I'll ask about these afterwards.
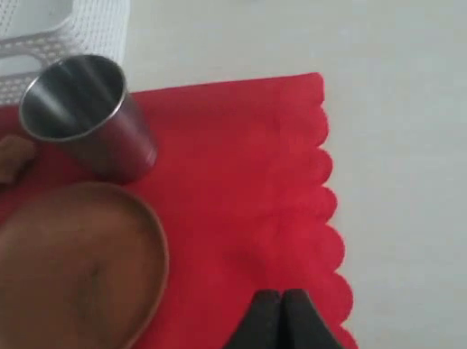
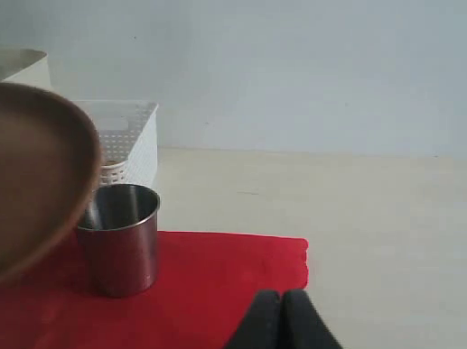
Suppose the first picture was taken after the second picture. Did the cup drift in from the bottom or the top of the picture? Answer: the bottom
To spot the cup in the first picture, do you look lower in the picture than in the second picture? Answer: no
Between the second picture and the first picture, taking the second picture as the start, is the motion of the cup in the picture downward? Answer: no
